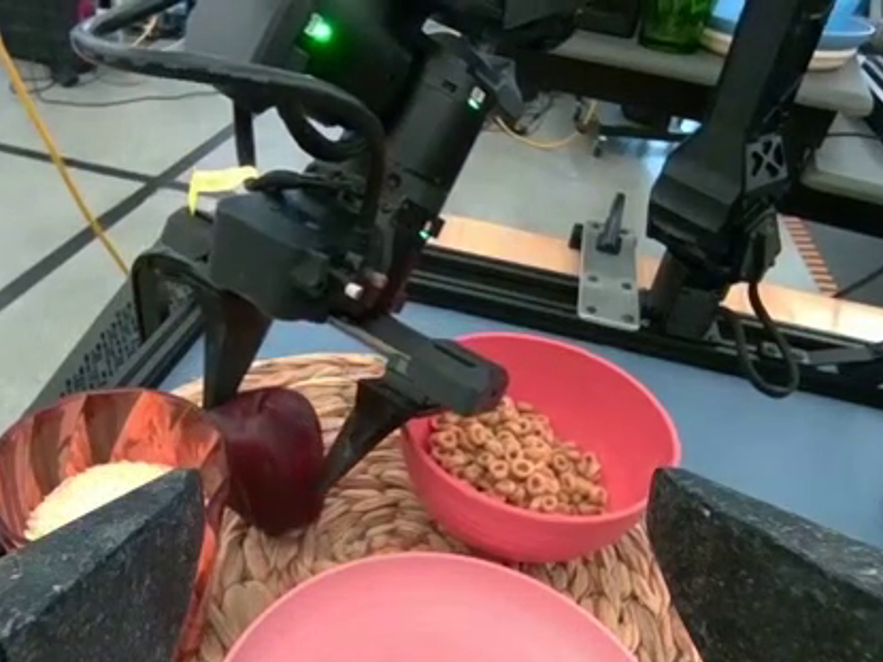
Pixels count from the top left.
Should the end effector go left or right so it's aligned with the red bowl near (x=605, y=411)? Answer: right
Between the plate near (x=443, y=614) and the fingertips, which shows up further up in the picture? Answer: the fingertips
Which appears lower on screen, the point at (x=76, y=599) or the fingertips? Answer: the point at (x=76, y=599)
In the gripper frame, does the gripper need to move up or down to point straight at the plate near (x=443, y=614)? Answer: down
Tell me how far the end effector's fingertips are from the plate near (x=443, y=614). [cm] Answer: 24.4
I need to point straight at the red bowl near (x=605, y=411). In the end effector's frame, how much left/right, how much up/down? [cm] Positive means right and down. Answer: (12.7, 9.5)
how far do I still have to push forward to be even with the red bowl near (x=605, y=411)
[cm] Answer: 28.1
